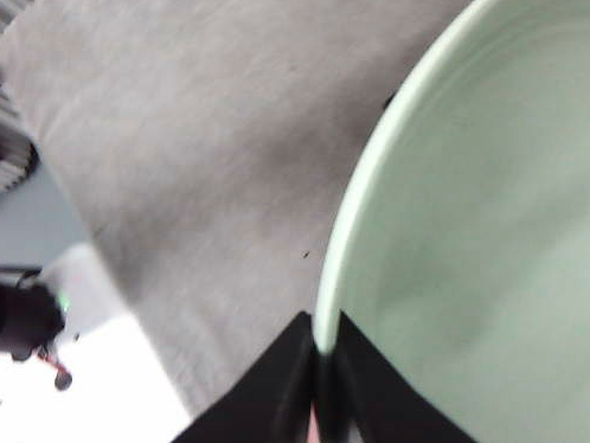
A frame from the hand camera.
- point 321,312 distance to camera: 10.5 centimeters
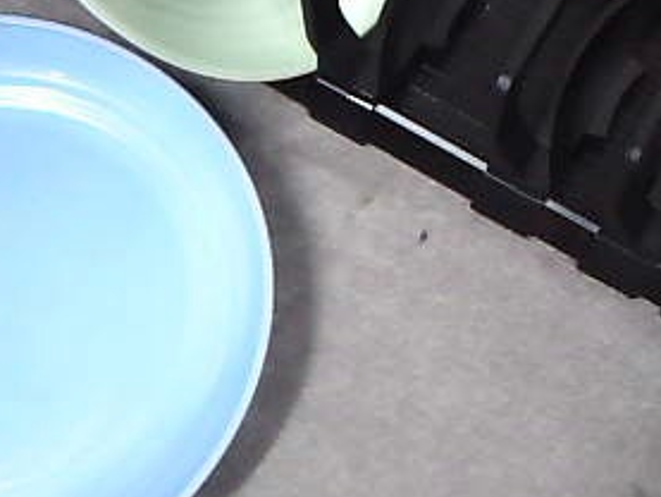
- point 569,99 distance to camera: 37.1 centimeters
